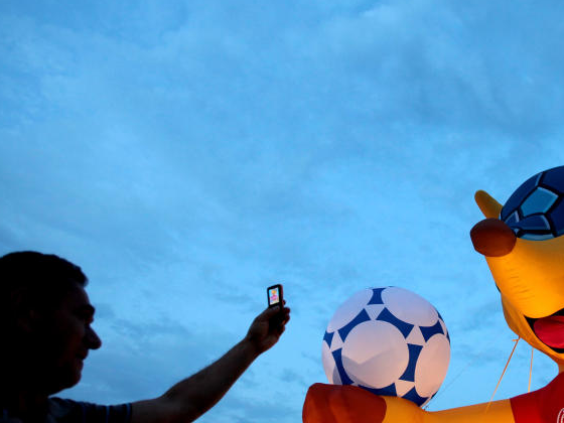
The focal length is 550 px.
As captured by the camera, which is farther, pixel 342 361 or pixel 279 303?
pixel 342 361

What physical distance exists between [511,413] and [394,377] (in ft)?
3.57

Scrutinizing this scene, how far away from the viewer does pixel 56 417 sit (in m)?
1.59

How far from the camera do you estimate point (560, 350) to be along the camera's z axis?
4.24m

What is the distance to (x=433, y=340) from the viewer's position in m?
4.56

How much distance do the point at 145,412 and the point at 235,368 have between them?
36 centimetres

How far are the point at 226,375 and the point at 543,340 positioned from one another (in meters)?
3.19

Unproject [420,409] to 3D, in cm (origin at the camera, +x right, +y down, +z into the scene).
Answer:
(122, 174, 460)

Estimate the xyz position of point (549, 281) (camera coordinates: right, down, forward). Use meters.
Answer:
(2.04, 0.53, 3.95)

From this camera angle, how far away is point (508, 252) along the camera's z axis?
153 inches

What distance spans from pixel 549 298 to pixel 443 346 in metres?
1.06

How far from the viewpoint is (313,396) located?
4.25m

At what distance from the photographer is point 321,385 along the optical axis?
4.30m

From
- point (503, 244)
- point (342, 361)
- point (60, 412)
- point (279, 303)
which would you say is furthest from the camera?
point (342, 361)

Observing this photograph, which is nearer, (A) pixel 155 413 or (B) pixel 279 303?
(A) pixel 155 413

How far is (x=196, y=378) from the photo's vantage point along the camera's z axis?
1.97 metres

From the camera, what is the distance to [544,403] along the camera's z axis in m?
4.25

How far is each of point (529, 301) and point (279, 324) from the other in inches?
101

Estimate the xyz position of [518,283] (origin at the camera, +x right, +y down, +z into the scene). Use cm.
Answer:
(181, 55, 399)

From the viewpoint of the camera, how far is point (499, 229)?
3.83 metres

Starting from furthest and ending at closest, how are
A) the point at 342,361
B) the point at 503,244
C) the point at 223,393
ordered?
the point at 342,361, the point at 503,244, the point at 223,393

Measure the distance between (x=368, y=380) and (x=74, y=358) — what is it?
10.7 ft

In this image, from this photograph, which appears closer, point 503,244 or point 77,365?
point 77,365
